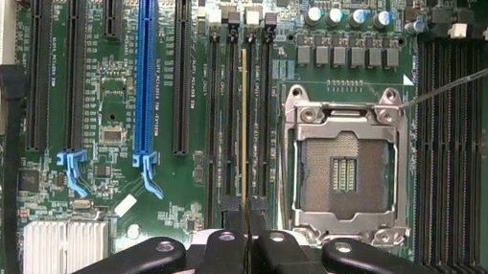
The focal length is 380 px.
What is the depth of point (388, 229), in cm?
21.7
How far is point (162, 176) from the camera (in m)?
0.219
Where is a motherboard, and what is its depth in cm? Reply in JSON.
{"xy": [203, 69], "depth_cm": 22.1}
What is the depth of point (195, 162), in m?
0.220
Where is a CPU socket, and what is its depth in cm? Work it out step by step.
Position in the image: (343, 158)
Edge pixels: (282, 164), (406, 168)
Size in the image = sqrt((406 - 282)^2 + (168 - 164)^2) = 124 px
Real size: about 7.5 cm
Depth = focal length * real size / size in the image = 380 * 7.5 / 124 = 23.0 cm
